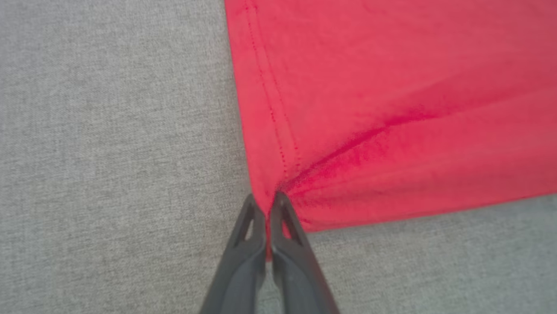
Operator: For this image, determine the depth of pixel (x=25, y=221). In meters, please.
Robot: 0.129
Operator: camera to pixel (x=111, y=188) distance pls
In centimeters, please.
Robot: 13.6
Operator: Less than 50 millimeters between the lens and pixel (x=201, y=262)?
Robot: No
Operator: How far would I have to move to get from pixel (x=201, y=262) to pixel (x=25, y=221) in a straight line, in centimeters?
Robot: 8.2
